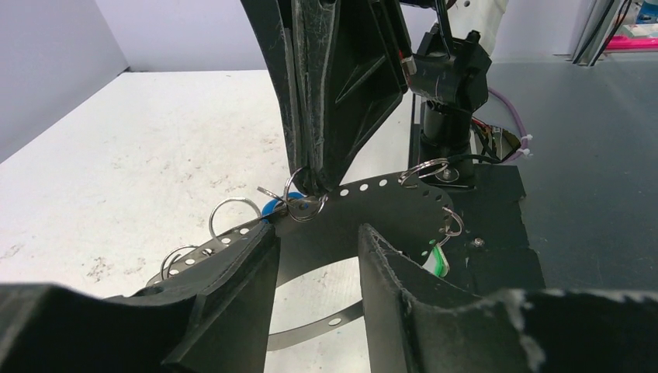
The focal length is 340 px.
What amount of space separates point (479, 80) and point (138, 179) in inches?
19.45

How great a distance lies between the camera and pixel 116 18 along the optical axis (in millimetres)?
791

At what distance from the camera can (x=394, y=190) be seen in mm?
160

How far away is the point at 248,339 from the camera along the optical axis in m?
0.103

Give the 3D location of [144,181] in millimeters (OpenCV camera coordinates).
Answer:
(-276, -14, 505)

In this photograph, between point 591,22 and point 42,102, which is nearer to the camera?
point 591,22

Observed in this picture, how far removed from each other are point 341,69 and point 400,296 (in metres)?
0.112

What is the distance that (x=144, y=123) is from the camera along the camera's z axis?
0.632 m

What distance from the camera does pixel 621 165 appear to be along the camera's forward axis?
16.46 inches

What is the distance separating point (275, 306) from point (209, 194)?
204mm

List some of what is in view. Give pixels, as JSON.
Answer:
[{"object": "blue tag", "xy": [271, 208]}, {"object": "band", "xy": [380, 194]}, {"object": "green tag", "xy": [440, 260]}]

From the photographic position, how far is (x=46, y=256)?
420 millimetres

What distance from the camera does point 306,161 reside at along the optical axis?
140 millimetres

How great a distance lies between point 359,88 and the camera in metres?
0.162

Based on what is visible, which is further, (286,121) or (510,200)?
(510,200)

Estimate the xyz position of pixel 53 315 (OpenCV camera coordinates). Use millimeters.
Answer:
(-29, 13, 36)

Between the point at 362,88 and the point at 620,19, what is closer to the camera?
the point at 362,88

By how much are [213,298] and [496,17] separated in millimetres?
422
